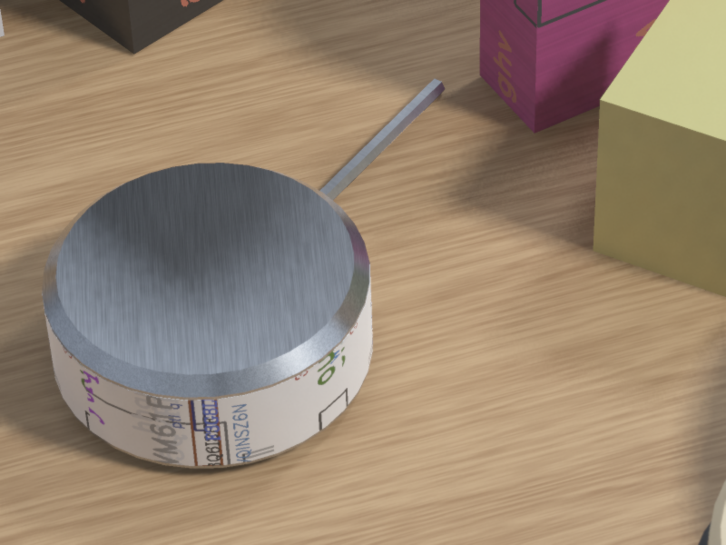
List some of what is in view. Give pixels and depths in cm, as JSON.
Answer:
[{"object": "can", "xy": [209, 314], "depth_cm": 68.8}]

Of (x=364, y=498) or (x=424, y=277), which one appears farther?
(x=424, y=277)

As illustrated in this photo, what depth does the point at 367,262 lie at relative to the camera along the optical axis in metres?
0.705

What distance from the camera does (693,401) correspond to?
27.96 inches

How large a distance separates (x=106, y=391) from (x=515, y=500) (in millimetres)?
107

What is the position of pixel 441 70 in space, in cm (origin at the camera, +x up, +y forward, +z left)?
(6.0, 80.5, -2.3)

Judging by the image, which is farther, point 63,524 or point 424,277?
point 424,277

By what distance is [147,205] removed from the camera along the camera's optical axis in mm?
717

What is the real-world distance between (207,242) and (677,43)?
0.137 meters

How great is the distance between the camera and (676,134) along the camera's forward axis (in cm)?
70.5

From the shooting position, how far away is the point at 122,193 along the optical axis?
2.365 feet

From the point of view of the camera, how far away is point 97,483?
0.696 meters

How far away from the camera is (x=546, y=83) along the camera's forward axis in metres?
0.772

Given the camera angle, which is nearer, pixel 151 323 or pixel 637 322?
pixel 151 323

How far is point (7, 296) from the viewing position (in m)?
0.744

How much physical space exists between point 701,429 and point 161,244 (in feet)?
0.486

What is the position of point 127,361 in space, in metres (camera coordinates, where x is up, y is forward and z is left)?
(-0.022, 0.678, 0.059)

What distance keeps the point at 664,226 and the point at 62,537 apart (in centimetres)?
18.1
